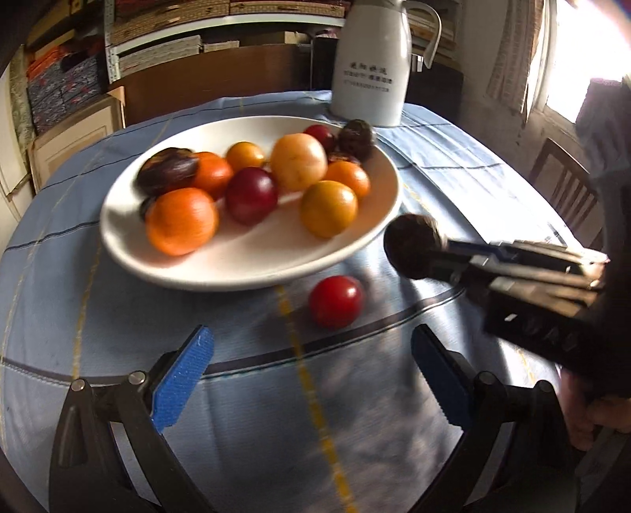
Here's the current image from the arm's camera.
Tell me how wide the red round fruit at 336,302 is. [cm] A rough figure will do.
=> approximately 3 cm
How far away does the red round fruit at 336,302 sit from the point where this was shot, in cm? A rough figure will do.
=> approximately 12 cm
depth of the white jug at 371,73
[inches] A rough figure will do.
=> approximately 12 in
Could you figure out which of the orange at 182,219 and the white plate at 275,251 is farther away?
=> the white plate
